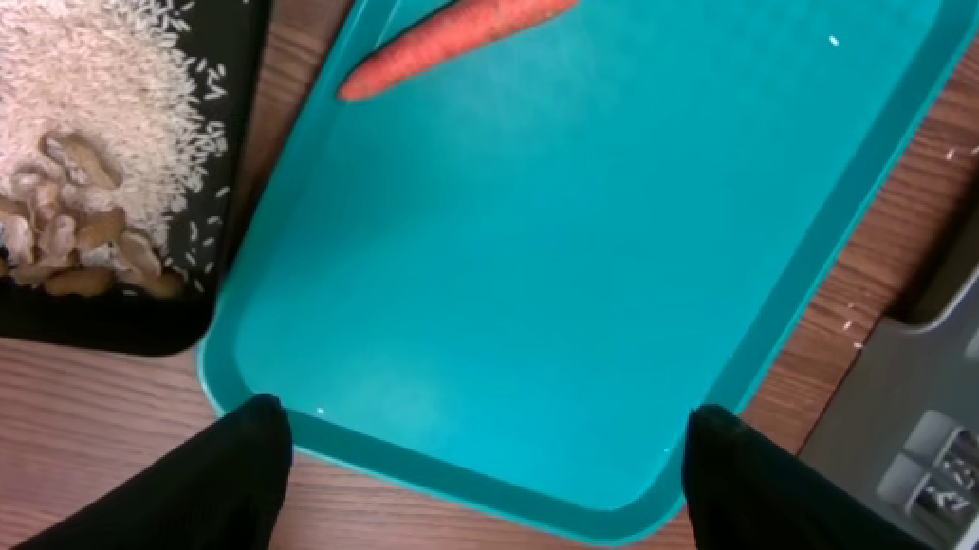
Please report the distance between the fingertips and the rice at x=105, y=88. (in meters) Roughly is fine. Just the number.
0.25
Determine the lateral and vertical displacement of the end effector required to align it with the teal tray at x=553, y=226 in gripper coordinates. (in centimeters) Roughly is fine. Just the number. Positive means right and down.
3, 8
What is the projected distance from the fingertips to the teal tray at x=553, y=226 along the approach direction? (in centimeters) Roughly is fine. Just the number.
23
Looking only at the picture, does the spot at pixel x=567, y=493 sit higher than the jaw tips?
no
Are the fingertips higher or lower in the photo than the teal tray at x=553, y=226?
lower
